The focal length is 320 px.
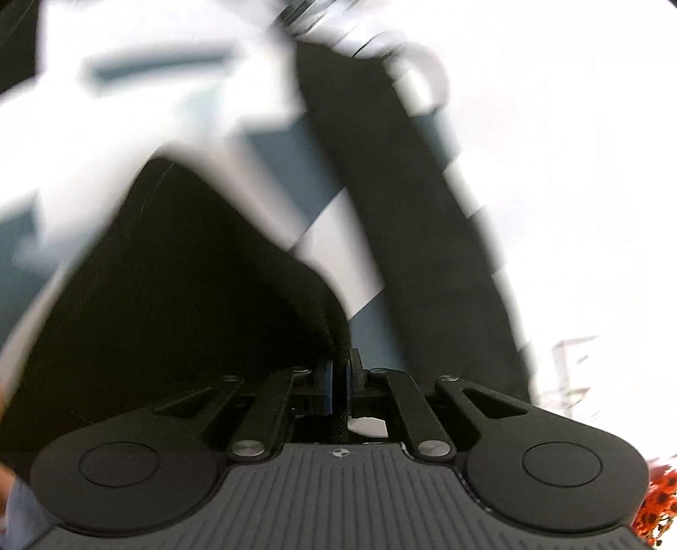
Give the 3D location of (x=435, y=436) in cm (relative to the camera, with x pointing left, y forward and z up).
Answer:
(-2.2, 6.1, -3.6)

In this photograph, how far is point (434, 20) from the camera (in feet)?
1.15

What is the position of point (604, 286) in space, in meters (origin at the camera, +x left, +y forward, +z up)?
(-0.427, 0.370, -0.018)

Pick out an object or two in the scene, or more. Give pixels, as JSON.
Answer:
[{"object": "blue-and-white patterned tablecloth", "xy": [330, 250]}]

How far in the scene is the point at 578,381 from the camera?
1.456ft

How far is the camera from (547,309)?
0.46 m

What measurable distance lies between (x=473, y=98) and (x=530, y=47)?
129 millimetres

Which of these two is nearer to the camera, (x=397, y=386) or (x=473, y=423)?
(x=473, y=423)

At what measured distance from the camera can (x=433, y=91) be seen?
414 millimetres

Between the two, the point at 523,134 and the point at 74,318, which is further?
the point at 523,134

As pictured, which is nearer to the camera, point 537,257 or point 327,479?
point 327,479

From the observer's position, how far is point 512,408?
0.07 m

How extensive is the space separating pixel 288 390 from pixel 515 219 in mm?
475

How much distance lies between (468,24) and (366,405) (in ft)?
1.66

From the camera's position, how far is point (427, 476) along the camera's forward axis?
49 millimetres

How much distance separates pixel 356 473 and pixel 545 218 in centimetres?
49.1

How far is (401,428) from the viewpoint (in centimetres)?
6.9

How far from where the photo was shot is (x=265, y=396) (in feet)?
0.27
